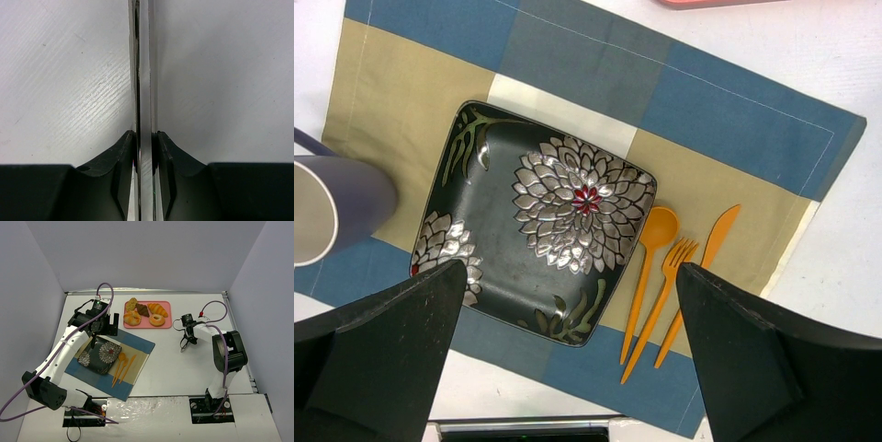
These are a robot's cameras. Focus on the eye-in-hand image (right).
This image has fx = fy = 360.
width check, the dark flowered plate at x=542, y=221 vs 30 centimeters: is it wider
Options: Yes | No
No
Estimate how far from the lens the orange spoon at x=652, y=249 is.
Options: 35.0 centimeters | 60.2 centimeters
35.0 centimeters
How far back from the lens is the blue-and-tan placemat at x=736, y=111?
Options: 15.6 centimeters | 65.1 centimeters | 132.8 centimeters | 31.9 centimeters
31.9 centimeters
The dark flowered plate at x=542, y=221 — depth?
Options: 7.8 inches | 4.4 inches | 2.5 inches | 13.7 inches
13.7 inches
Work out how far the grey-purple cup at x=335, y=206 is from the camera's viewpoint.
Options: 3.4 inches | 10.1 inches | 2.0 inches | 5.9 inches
10.1 inches
